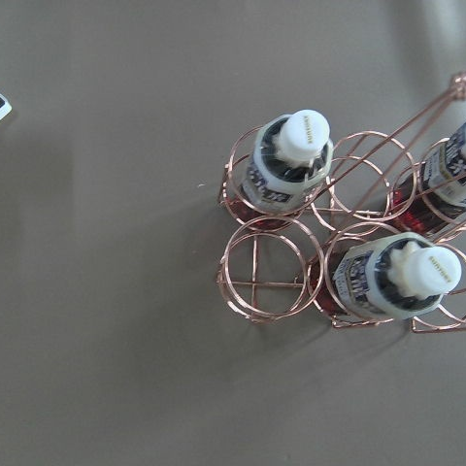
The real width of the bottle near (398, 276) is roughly 0.067 m.
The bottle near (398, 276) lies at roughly 0.349 m from the camera.
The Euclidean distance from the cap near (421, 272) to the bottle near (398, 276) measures 0.020 m.
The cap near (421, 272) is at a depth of 0.333 m.
